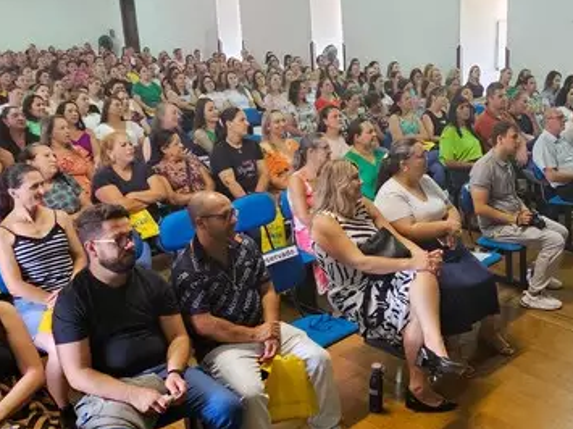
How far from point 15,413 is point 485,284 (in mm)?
2038

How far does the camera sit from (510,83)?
32.9 feet

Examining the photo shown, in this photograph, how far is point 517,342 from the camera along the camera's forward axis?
3622 mm

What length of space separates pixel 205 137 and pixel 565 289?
10.9 ft

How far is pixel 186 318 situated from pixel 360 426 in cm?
95

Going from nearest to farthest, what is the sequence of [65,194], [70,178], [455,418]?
[455,418] → [65,194] → [70,178]

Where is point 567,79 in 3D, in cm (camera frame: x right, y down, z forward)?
(357, -170, 800)

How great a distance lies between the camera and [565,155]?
4.84 meters

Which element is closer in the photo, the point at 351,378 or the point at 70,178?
the point at 351,378

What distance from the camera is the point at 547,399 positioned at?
306 centimetres

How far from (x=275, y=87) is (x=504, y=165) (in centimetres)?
531

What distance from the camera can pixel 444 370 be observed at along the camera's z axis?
3.05 meters

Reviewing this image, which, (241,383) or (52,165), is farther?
(52,165)

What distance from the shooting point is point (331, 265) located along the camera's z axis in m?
3.26

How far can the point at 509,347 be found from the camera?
3538mm

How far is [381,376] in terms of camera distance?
126 inches

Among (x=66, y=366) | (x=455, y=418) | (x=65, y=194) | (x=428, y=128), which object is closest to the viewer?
(x=66, y=366)

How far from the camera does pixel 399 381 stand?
3.36m

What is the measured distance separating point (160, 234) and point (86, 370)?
147cm

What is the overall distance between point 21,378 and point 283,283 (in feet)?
4.60

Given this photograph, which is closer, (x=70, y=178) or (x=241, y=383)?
(x=241, y=383)

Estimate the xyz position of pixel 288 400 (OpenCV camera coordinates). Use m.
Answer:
(0.03, 0.77, 2.78)

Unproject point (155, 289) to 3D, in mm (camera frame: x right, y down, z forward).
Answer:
(-463, 286, 2656)
